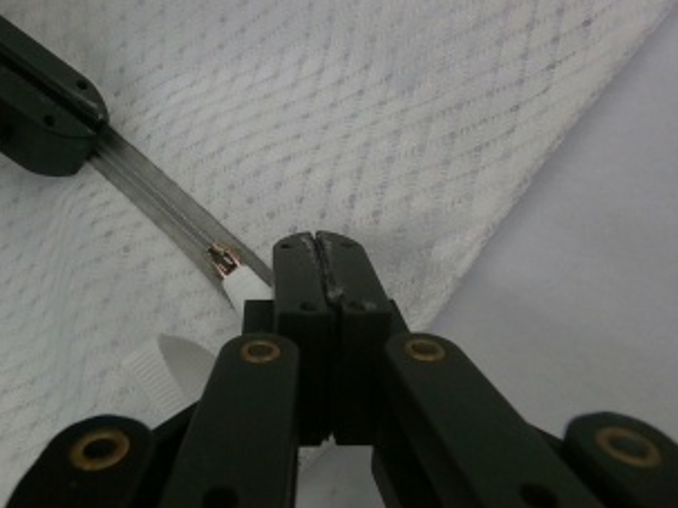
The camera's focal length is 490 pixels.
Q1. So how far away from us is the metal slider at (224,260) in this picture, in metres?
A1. 0.120

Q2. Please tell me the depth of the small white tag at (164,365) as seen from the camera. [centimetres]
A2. 9.5

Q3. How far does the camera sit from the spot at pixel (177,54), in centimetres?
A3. 14.7

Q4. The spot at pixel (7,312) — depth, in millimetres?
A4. 128

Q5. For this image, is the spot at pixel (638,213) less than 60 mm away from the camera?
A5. no

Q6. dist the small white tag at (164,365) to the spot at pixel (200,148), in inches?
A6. 2.6

